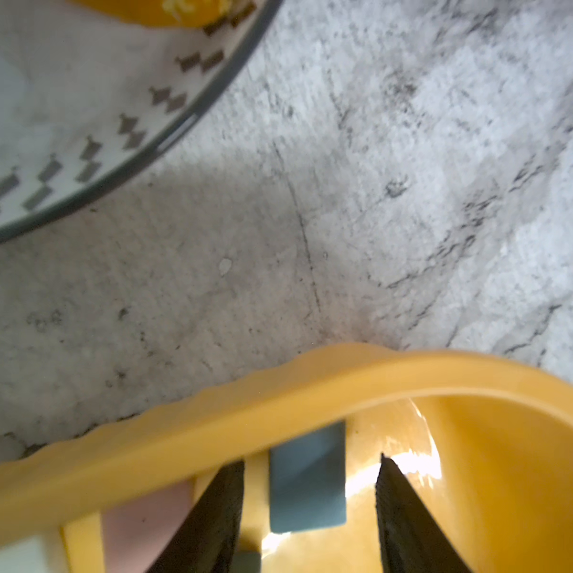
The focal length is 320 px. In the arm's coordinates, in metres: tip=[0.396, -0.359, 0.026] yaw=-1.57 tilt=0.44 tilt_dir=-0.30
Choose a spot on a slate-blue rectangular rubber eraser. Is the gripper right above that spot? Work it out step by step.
Slate-blue rectangular rubber eraser: pixel (308, 460)
Where the gripper would land: (304, 472)
Error right in the image: about 0.001 m
Error up in the image: about 0.003 m
Image right, in the arm's axes = (cos(yaw), sin(yaw)) = (cos(-1.57), sin(-1.57)) = (0.001, -1.000)
Image up, in the arm's axes = (-sin(yaw), cos(yaw)) = (1.000, 0.001)
Move = error right * image right + error up * image up = 0.001 * (0.001, -1.000) + 0.003 * (1.000, 0.001) = (0.003, -0.001) m
Target = tip + move = (0.396, -0.359) + (0.003, -0.001) = (0.399, -0.360) m
Length of the move = sqrt(0.003^2 + (-0.001)^2) = 0.003 m
Lined up (within 0.02 m)? 0.003 < 0.02, so yes
